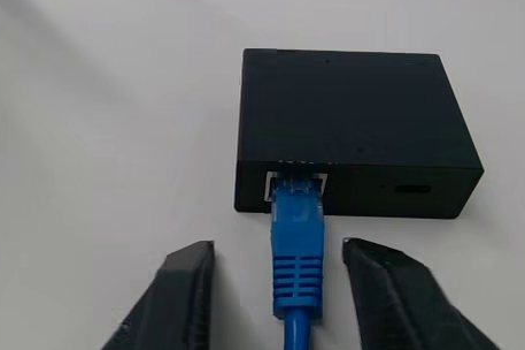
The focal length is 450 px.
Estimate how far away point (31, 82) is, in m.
0.15
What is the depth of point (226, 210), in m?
0.12
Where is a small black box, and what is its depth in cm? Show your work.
Position in the image: (371, 122)
Edges: (239, 129), (470, 137)
Apparent span = sqrt((470 - 239)^2 + (137 - 129)^2) = 231 px
True span ≈ 5.7 cm
Depth = focal length * true span / apparent span = 450 * 5.7 / 231 = 11.1 cm
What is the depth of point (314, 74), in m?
0.11
